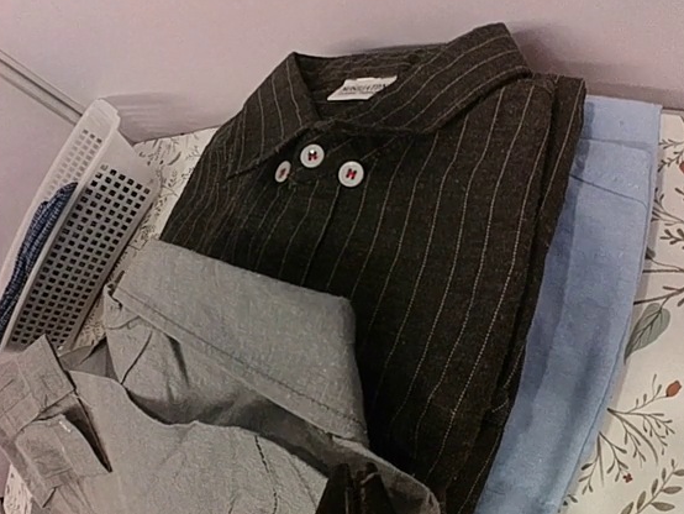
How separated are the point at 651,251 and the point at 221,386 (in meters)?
0.212

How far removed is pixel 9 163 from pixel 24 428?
49.6cm

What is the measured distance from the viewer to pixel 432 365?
0.447 feet

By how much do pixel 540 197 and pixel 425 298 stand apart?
2.19 inches

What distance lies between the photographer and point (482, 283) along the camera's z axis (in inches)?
5.15

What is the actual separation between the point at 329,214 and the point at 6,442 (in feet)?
1.173

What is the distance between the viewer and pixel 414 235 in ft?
0.511

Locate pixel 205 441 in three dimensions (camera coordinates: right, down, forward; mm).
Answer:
(-53, 71, 147)

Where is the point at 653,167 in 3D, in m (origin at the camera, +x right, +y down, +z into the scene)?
(0.139, -0.041, 0.150)

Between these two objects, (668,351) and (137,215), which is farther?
(137,215)

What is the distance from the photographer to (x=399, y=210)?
163 mm

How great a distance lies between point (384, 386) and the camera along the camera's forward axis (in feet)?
0.473

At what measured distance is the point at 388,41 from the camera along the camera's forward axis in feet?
0.856

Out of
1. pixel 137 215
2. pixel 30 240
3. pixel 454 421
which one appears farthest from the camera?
pixel 137 215

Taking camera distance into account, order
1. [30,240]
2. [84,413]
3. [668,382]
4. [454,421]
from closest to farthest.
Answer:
[454,421], [668,382], [84,413], [30,240]

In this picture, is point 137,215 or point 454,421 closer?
point 454,421

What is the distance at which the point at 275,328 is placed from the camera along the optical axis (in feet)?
0.480

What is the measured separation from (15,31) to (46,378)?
47.2cm

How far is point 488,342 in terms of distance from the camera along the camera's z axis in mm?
121

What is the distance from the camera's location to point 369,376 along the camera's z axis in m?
0.148

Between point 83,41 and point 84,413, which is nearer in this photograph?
point 84,413

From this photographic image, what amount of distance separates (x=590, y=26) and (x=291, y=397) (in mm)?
235

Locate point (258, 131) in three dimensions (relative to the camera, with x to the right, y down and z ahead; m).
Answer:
(-0.046, -0.069, 0.223)
